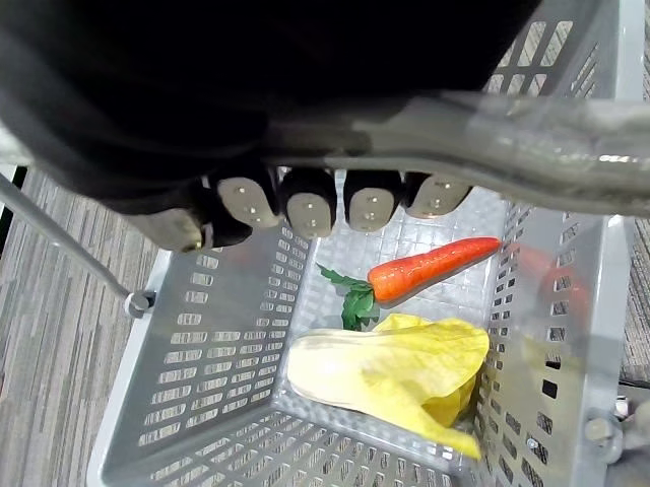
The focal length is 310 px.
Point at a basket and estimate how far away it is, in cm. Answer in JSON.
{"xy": [204, 411], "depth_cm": 24.9}
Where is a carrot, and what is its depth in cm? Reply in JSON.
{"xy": [393, 279], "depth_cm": 31.0}
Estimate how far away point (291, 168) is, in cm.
7.8
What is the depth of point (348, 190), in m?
0.080
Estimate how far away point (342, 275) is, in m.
0.347
